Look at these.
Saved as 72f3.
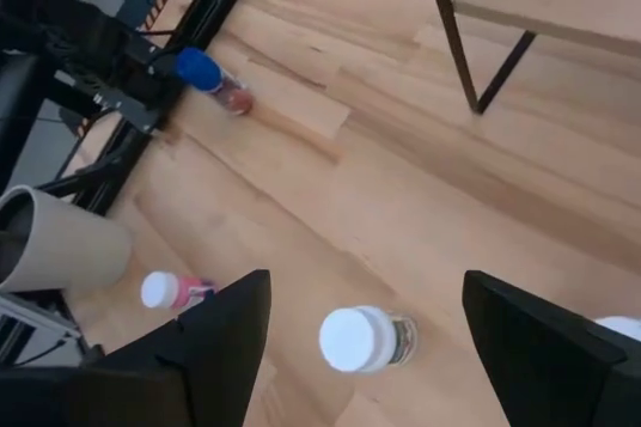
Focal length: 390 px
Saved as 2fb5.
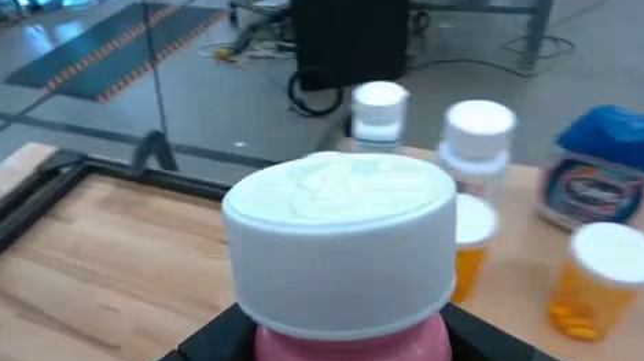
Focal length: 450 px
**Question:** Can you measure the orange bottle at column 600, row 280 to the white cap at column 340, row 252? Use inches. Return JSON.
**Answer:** {"value_in": 9.4}

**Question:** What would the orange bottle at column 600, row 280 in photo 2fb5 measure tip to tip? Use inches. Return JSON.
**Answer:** {"value_in": 3.0}

